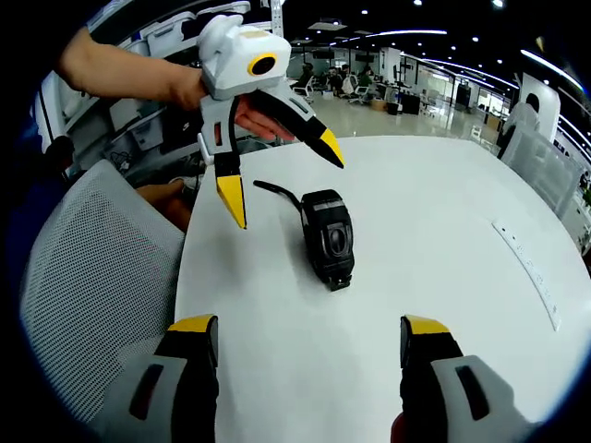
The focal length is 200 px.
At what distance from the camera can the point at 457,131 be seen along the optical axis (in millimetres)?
3084

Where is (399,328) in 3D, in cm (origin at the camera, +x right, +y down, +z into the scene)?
(10.4, 11.1, 17.4)

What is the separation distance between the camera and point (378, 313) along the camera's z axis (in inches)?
7.50

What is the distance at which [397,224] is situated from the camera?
0.28m

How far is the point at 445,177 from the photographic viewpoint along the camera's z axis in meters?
0.38

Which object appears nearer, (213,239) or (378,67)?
(213,239)

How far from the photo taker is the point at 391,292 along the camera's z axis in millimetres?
207

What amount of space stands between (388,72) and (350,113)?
2.25 m

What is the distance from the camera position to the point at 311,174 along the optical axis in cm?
39.6

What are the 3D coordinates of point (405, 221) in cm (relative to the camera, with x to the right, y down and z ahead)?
(16.4, -0.7, 28.5)

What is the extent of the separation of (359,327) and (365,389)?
7.1 centimetres

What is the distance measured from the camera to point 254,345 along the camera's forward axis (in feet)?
0.57

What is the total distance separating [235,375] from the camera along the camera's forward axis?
0.15 meters

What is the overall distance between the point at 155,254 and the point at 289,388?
25.8 cm

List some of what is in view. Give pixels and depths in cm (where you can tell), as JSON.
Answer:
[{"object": "grey mesh chair", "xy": [88, 305]}, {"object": "tape measure", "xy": [328, 234], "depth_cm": 19.0}]

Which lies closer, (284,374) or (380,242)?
(284,374)

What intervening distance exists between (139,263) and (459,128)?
5.56m
